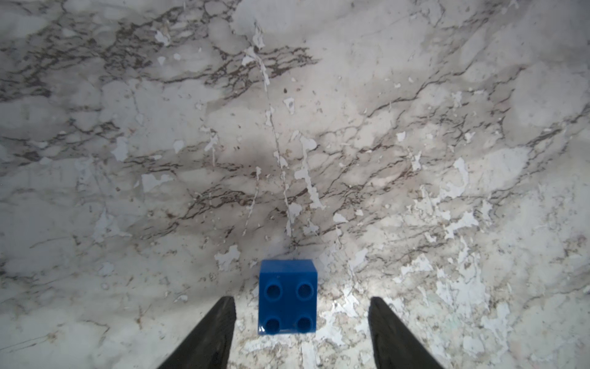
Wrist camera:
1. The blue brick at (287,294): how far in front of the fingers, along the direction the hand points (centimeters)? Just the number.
1.2
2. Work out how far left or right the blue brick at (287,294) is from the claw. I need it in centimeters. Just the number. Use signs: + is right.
-0.6
